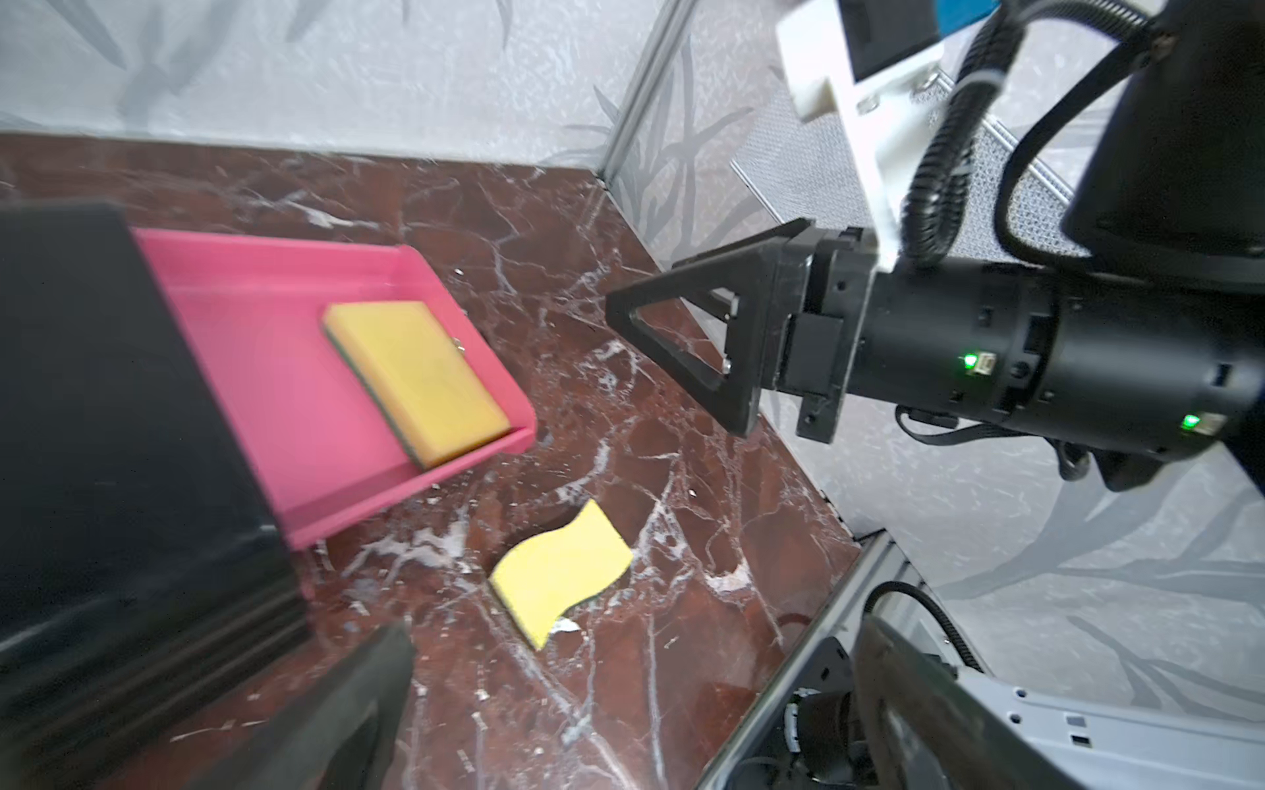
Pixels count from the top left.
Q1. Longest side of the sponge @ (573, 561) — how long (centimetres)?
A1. 11.1

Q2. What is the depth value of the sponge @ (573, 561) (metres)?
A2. 0.377

